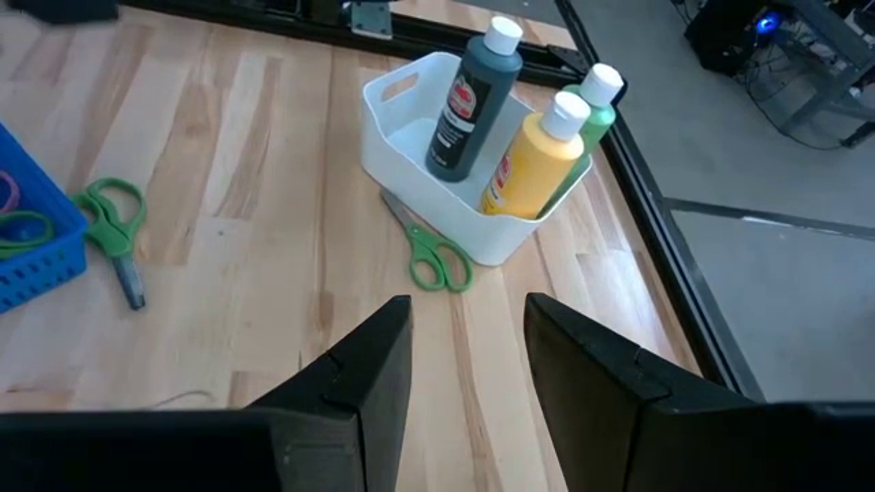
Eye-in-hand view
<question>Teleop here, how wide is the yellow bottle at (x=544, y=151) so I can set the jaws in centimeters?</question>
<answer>4.5 centimeters</answer>
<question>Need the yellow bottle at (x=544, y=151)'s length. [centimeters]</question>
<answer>10.0 centimeters</answer>
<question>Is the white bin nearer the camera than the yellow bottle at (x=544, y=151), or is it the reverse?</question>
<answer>the yellow bottle</answer>
